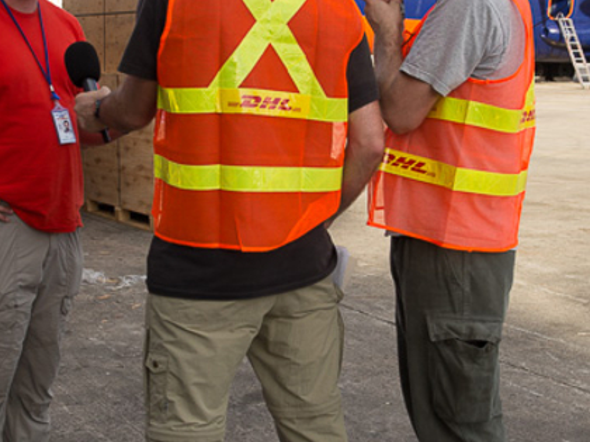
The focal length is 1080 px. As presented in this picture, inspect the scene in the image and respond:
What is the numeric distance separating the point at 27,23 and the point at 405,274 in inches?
54.7

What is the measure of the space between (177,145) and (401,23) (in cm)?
71

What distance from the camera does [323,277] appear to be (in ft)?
8.46

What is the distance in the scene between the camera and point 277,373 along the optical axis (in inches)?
102

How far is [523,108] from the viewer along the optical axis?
9.24 ft

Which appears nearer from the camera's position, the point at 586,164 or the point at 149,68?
the point at 149,68

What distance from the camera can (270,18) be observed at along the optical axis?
2368mm

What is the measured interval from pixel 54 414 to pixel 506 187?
2.46 m

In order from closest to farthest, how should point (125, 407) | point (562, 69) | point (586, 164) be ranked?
point (125, 407) < point (586, 164) < point (562, 69)

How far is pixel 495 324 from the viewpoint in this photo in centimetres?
278

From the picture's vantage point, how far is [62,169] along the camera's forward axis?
10.6 feet

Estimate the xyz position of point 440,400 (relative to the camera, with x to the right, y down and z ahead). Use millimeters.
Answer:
(379, 467, 2828)

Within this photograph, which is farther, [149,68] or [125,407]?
[125,407]

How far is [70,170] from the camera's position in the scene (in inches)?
129

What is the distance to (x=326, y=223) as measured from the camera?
2635 millimetres

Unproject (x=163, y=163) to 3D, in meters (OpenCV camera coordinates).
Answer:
(-0.30, -0.13, 2.48)

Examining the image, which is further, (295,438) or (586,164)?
(586,164)

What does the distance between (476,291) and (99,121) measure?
105cm

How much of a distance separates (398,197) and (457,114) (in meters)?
0.28

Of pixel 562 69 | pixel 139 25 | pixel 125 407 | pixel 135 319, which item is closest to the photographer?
pixel 139 25

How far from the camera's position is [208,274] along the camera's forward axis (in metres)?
2.42

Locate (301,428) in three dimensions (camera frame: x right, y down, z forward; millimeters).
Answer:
(15, 491, 2577)

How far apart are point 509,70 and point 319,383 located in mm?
919
